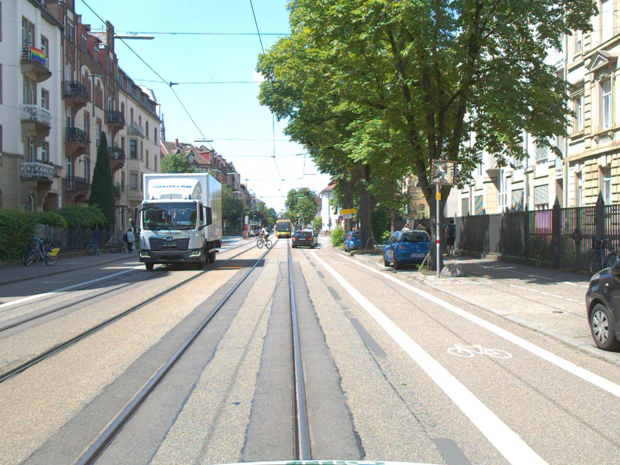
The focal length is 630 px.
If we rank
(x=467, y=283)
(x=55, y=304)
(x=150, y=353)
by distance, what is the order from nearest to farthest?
1. (x=150, y=353)
2. (x=55, y=304)
3. (x=467, y=283)

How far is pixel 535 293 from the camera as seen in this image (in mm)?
14164

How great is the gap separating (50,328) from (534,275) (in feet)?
45.0

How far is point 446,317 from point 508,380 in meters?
4.69

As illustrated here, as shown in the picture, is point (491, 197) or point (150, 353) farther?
point (491, 197)

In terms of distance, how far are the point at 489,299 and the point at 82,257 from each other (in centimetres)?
2374

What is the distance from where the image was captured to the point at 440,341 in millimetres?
8574

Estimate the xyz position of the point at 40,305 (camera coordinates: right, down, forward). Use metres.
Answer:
(-5.52, 1.42, 12.76)

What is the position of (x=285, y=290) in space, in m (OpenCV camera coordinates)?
(-0.61, 1.33, 15.09)

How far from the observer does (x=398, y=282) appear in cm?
1799

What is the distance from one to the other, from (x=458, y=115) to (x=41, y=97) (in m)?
32.0

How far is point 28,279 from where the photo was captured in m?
20.0

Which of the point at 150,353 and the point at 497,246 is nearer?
the point at 150,353

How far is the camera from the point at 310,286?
52.5 ft

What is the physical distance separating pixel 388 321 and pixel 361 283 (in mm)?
6901

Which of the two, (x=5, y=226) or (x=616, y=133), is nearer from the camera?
(x=5, y=226)

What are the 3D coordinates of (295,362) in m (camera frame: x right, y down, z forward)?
(-0.16, 1.41, 7.15)

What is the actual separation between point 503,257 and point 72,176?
3624 cm

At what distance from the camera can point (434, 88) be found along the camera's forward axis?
19430 mm

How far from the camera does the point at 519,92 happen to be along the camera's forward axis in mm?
17457

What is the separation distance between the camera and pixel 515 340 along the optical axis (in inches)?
347

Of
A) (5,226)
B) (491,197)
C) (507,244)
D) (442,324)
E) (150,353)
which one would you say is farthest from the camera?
(491,197)

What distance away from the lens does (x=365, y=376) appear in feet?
21.0
